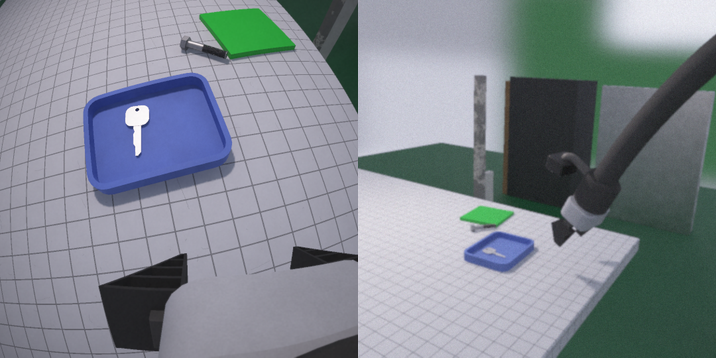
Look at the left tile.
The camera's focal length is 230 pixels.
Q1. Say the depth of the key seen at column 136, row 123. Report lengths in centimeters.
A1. 20.3

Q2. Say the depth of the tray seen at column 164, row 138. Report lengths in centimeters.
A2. 20.0

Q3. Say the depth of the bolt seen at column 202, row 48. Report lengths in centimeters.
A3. 22.7

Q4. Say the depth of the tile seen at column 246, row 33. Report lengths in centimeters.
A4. 23.9

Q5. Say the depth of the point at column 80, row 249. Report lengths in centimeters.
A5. 17.6

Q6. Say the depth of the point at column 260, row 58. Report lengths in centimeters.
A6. 23.4

